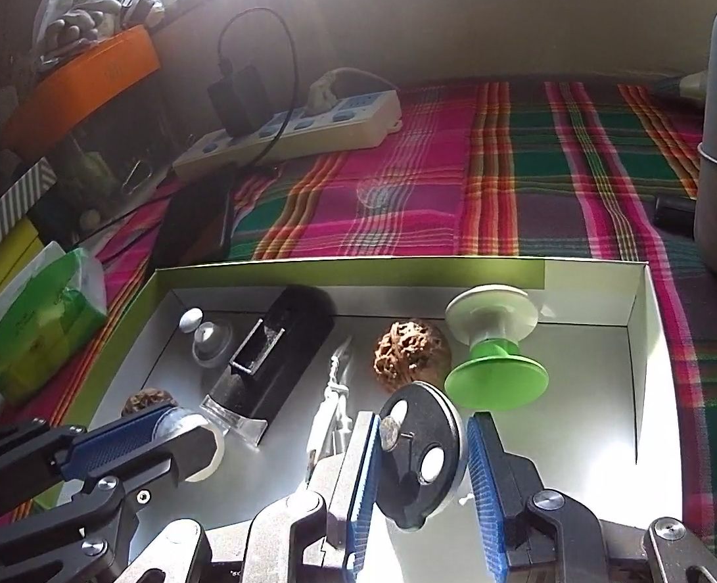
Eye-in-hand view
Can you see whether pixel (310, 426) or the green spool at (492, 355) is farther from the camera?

That would be pixel (310, 426).

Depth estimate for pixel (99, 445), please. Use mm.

The depth is 122 millimetres.

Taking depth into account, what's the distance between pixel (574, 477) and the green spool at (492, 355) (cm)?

4.8 centimetres or so.

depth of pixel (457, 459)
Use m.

Depth: 0.091 metres.

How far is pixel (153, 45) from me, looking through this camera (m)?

Approximately 0.444 metres.

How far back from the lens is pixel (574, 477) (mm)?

Somewhere near 103 millimetres.

